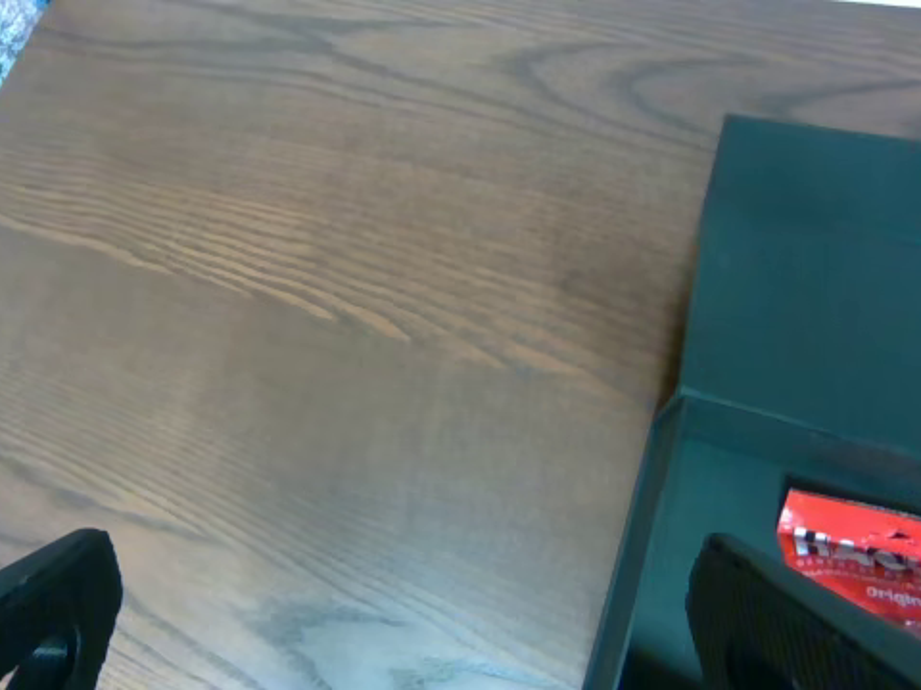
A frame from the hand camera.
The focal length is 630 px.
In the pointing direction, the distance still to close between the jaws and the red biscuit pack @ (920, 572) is 17.4 cm.
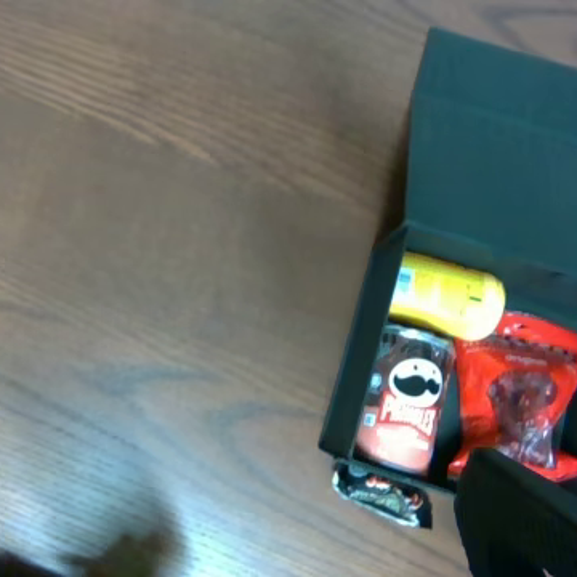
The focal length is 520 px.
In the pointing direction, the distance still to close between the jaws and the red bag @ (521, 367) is 26.9 cm.
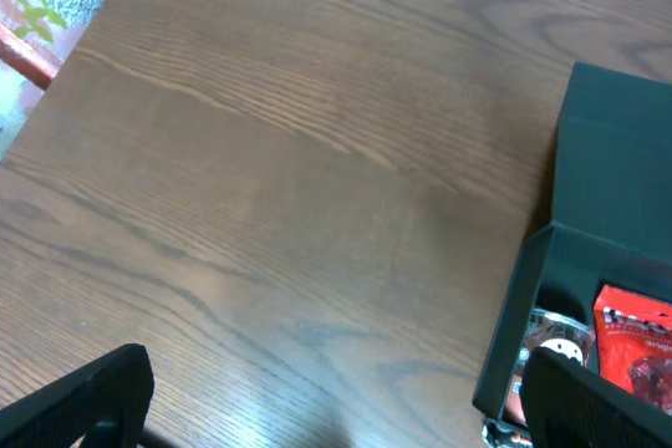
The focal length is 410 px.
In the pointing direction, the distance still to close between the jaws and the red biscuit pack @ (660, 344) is 21.3 cm.
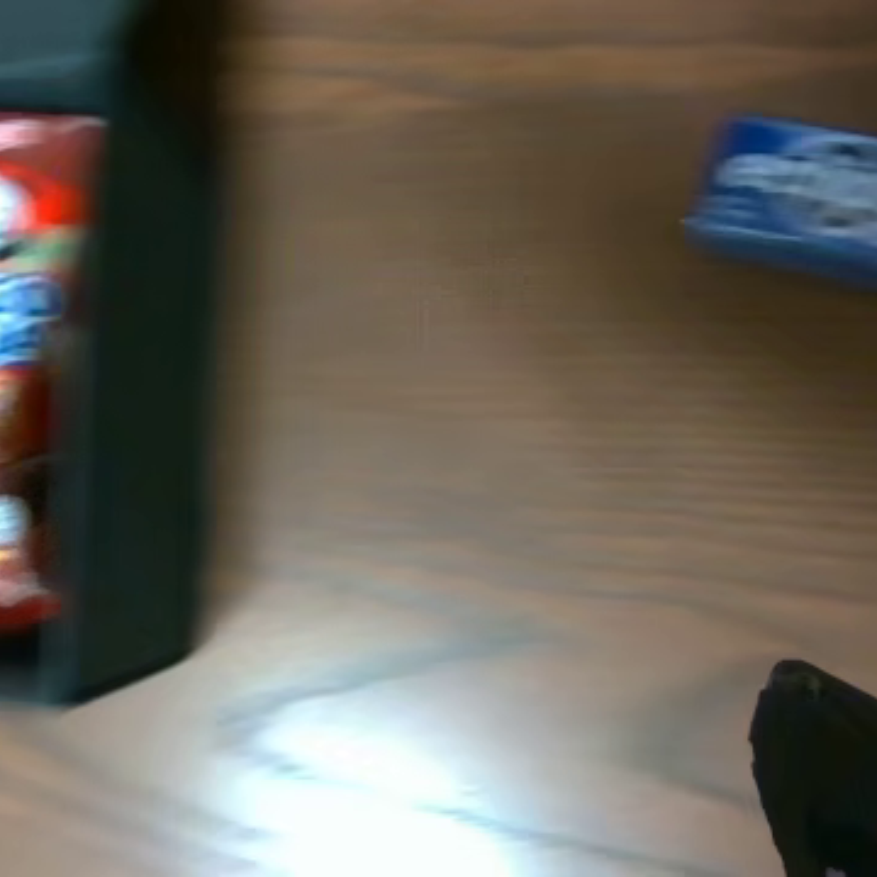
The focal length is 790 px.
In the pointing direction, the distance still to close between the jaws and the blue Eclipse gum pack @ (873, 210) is 15.8 cm.
